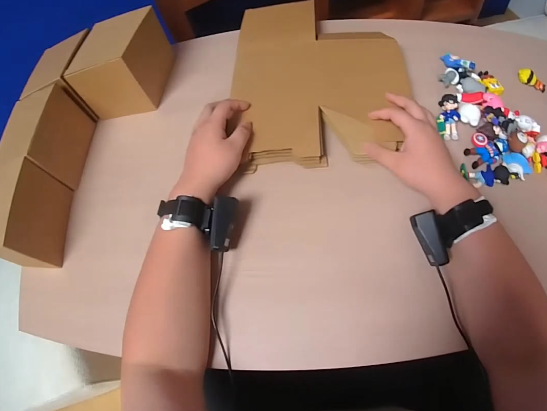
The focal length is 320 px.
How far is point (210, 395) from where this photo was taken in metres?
0.381

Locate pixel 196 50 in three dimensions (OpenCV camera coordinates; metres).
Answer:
(-0.192, -0.353, 0.654)

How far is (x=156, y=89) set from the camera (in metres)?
0.553

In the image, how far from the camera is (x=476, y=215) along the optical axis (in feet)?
1.039

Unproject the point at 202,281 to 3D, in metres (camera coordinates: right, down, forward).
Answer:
(-0.090, 0.093, 0.380)

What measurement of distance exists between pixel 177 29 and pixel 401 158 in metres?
0.588

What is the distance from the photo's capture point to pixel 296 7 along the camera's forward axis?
547 mm

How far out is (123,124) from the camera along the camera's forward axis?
54.1 centimetres

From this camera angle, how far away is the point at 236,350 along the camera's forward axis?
0.383 m

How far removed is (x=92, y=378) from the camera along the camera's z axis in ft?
2.654

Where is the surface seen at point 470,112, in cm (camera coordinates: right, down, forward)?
(31.1, -15.3, 41.7)

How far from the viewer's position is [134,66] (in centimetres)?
47.4

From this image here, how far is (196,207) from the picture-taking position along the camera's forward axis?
40.0 cm

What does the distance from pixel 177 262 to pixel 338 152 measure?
273mm
